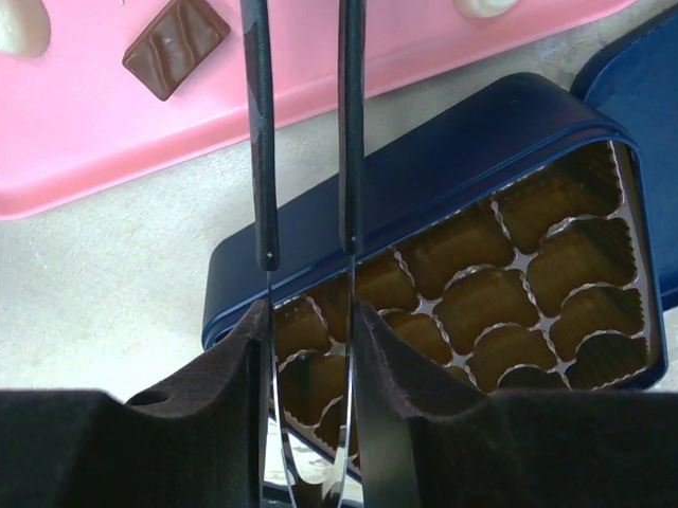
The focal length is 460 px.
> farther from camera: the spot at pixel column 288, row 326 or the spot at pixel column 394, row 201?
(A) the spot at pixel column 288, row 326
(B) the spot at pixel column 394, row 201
A
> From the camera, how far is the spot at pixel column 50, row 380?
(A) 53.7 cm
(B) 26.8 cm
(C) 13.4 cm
B
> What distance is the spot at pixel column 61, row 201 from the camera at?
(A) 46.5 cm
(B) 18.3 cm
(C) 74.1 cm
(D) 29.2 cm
B
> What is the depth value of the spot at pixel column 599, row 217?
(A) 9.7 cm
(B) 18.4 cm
B
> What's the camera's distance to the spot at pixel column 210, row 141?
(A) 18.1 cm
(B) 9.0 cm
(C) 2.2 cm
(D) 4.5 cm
A
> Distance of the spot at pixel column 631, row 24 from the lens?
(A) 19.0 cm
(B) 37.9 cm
A
